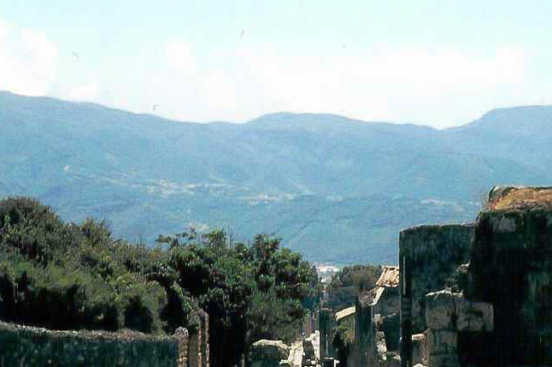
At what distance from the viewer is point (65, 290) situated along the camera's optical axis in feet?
105

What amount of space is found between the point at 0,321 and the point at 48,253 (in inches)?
368

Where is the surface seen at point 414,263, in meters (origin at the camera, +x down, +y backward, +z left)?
(1.87, -26.11, -3.24)

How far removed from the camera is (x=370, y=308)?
39.4 m

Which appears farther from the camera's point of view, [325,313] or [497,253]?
[325,313]

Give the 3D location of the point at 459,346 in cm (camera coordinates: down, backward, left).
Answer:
(245, -1669, -275)

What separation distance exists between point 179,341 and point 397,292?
60.9 feet

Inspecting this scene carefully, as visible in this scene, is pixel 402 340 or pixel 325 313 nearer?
pixel 402 340

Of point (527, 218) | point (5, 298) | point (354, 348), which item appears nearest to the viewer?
point (527, 218)

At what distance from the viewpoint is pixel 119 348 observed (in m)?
27.5

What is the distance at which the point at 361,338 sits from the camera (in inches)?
1557

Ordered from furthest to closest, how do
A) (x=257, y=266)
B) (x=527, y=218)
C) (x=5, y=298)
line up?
(x=257, y=266), (x=5, y=298), (x=527, y=218)

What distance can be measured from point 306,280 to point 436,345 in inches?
1381

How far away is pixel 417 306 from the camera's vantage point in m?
26.0

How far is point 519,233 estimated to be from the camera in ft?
55.2

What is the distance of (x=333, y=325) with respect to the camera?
54195 millimetres

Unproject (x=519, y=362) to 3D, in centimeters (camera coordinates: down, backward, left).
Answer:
(266, -1653, -361)

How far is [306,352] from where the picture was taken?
170ft

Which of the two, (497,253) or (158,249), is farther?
(158,249)

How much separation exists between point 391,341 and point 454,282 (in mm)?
20889

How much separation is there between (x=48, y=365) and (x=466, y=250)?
33.4 ft

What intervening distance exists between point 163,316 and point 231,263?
731 cm

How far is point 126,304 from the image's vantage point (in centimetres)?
3309
